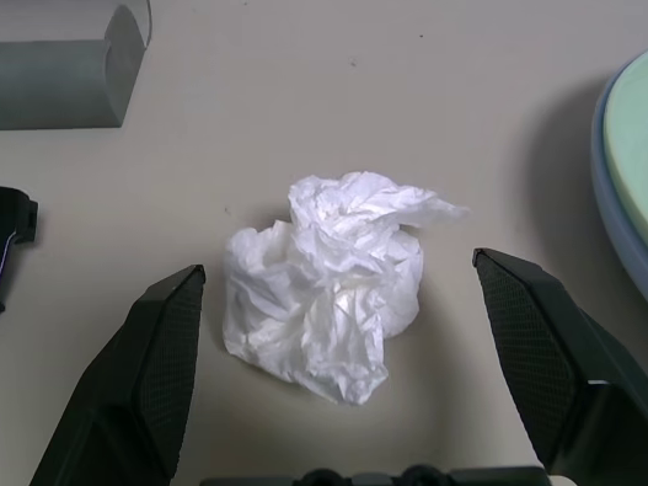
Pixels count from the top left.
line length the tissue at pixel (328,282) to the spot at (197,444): 2.0 in
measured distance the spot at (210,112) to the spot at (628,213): 5.9 in
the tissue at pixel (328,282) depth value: 4.9 in
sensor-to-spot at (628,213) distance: 5.3 in
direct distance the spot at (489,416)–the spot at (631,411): 2.0 in
